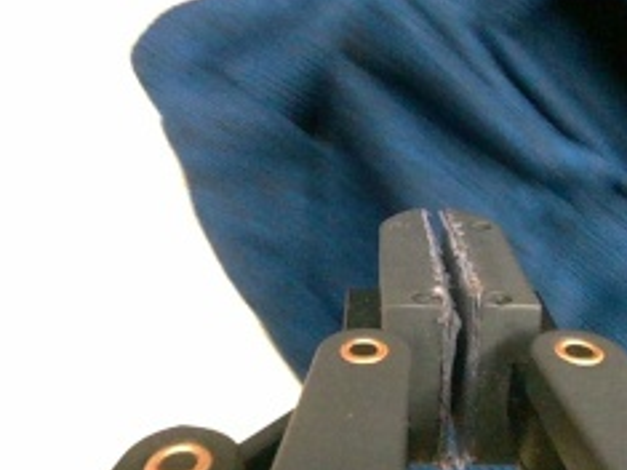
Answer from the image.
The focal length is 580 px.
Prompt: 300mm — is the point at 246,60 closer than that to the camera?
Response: Yep

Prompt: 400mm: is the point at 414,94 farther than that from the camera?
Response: Nope

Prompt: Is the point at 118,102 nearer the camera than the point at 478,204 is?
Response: Nope

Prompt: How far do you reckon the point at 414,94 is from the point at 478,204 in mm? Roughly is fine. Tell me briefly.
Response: The point at 478,204 lies at a distance from the point at 414,94 of about 40mm.

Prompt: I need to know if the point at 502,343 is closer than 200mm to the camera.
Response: Yep

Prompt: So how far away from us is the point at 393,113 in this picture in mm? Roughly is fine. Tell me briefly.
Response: The point at 393,113 lies at roughly 176mm from the camera.

